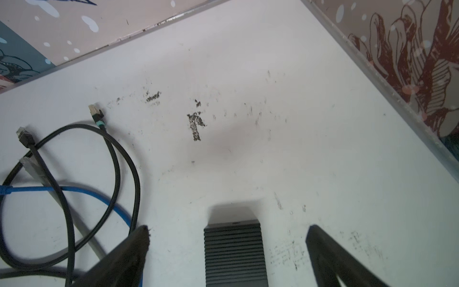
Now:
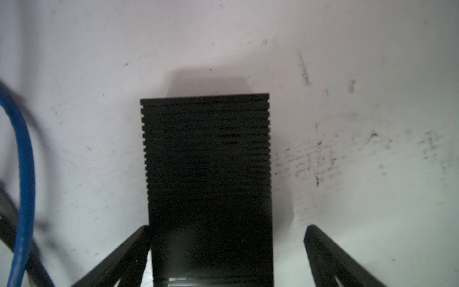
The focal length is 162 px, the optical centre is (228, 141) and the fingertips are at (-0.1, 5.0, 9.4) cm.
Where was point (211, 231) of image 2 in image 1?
out of view
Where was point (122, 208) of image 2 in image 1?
out of view
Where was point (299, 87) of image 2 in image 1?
[277, 210]
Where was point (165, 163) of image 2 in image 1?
[214, 261]
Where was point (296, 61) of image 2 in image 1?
[274, 196]
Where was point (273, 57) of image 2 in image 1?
[261, 195]
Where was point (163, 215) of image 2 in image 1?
out of view
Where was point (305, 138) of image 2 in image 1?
[284, 239]
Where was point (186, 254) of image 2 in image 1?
out of view
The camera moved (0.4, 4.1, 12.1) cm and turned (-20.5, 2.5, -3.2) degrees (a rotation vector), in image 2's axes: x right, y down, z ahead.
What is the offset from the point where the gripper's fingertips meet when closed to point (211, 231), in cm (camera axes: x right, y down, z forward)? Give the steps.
Same point in image 1: out of view, so can't triangulate
Depth by eye ≈ 8.6 cm
Right of the camera ≈ -0.9 cm
Down from the camera ≈ 4.5 cm
Offset = (right, down, depth) − fingertips = (-0.9, 4.5, 8.6) − (-0.1, 5.0, 9.4) = (-0.8, -0.5, -0.8) cm
Would closing now pinch that exact spot? yes
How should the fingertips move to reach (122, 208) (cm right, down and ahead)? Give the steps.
Same point in image 1: out of view, so can't triangulate
Depth by eye ≈ 11.0 cm
Right of the camera ≈ -7.3 cm
Down from the camera ≈ 4.3 cm
Offset = (right, down, depth) − fingertips = (-7.3, 4.3, 11.0) − (-0.1, 5.0, 9.4) = (-7.2, -0.7, 1.6) cm
Would closing now pinch that exact spot? no
